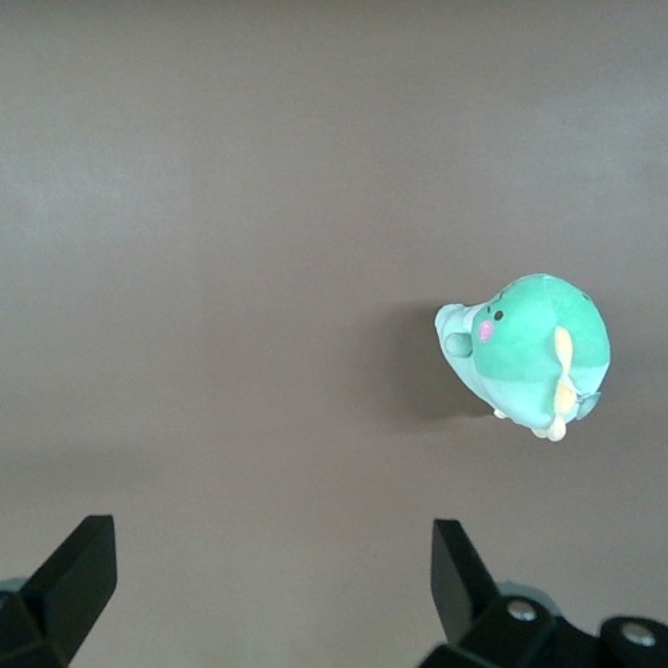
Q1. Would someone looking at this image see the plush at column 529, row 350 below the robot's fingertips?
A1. No.

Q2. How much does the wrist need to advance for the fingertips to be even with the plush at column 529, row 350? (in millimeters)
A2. 245 mm.

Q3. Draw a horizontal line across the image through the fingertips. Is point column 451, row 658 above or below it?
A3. Below.

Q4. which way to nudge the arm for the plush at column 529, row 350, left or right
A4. Right.

